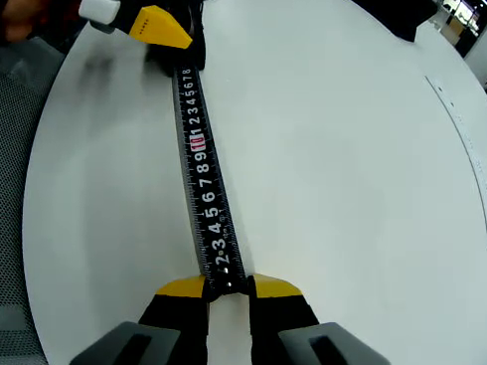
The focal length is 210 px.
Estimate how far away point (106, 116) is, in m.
0.17
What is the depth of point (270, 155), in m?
0.15
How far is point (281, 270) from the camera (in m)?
0.12
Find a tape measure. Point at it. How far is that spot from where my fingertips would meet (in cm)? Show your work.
Where the fingertips would meet: at (229, 272), depth ~ 12.5 cm
Tape measure: at (209, 210), depth ~ 12.6 cm
Ahead = object depth - fingertip depth = 12.6 - 12.5 = 0.1 cm
Right of the fingertips ~ -1.2 cm
Down from the fingertips ~ -4.1 cm
Straight-line distance = sqrt(ahead**2 + right**2 + down**2) = sqrt(0.1**2 + (-1.2)**2 + (-4.1)**2) = 4.3 cm
